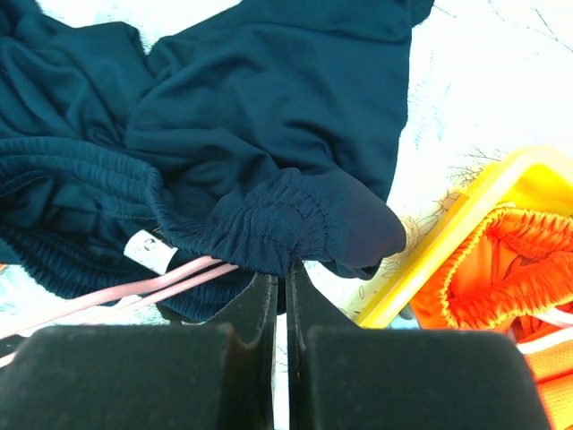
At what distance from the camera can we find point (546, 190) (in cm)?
24.1

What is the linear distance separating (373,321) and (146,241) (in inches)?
6.63

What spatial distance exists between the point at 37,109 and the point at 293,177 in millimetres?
197

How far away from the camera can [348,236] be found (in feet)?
0.578

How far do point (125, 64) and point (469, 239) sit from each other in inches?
10.59

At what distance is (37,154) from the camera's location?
0.772 feet

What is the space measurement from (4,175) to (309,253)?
22.4 cm

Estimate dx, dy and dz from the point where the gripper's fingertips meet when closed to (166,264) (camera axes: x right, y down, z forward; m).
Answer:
(-0.073, 0.009, 0.069)

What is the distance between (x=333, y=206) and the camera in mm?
171

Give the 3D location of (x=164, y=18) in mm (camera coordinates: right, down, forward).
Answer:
(-97, -159, 276)

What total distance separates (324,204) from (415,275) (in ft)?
0.375

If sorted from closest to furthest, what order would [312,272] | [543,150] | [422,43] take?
1. [543,150]
2. [422,43]
3. [312,272]

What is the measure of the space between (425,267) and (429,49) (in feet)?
0.536

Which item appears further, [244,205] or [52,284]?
[52,284]

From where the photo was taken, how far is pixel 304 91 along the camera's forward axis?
0.251m

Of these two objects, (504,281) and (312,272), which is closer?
(504,281)

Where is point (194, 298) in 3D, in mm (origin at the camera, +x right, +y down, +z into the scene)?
(-51, 44, 195)

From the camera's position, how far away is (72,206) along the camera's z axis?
26.3cm

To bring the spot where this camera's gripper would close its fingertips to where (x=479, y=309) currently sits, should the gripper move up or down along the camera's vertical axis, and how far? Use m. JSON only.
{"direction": "down", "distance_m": 0.041}

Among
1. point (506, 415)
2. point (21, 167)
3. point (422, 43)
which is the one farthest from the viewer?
point (422, 43)

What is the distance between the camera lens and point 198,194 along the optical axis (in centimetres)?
25.0

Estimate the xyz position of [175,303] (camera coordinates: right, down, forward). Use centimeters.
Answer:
(-6.2, 4.7, 19.6)

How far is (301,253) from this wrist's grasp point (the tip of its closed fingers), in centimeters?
0.9

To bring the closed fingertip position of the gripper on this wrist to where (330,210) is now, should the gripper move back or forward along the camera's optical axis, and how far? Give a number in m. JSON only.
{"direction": "forward", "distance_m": 0.020}

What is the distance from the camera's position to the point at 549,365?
8.05 inches

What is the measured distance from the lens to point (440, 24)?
25.9 centimetres

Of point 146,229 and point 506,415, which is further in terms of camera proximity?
point 146,229
